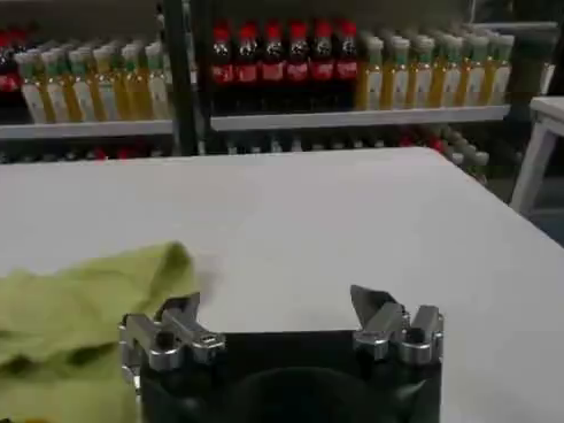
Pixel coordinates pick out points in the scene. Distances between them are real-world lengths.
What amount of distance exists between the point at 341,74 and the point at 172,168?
0.690 m

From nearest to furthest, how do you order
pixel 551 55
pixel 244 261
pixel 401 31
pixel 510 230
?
1. pixel 244 261
2. pixel 510 230
3. pixel 551 55
4. pixel 401 31

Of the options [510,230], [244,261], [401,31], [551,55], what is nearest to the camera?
[244,261]

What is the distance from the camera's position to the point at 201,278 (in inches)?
14.58

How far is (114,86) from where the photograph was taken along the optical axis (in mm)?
1094

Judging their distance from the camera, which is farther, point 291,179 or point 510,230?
point 291,179

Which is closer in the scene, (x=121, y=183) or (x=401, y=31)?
(x=121, y=183)

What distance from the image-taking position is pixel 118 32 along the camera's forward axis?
1290mm

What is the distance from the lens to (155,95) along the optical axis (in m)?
1.110

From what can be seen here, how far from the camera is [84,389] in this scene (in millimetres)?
256

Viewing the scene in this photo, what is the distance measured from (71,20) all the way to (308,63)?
83.4cm

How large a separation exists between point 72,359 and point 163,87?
3.175 ft

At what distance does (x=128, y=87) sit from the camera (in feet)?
3.617

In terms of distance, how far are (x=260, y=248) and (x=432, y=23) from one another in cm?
130.7

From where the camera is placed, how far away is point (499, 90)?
115.2 cm

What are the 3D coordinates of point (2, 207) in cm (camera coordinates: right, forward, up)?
(-38.1, 50.1, 0.6)

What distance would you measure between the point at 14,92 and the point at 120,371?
1.147 meters

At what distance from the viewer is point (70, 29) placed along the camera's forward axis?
1276mm

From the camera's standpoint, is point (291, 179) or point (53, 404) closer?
point (53, 404)

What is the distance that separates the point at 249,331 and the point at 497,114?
115.4 cm

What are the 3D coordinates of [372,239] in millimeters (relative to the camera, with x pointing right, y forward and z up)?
(102, 432, -32)

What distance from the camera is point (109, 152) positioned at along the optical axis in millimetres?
1240

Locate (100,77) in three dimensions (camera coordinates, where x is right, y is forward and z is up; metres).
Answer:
(-0.526, 1.083, 0.386)
